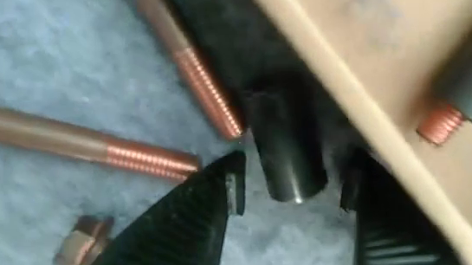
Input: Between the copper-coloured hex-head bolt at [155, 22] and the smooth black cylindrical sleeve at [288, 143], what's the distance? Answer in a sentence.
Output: Measured point to point, the copper-coloured hex-head bolt and the smooth black cylindrical sleeve are 4.7 cm apart.
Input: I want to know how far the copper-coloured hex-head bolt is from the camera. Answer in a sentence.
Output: In this image, the depth of the copper-coloured hex-head bolt is roughly 10.1 cm.
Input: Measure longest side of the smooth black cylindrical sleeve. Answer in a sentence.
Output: The true length of the smooth black cylindrical sleeve, not its pixel size, is 3.5 cm.
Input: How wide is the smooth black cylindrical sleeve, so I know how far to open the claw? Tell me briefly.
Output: The smooth black cylindrical sleeve is roughly 1.8 cm across.
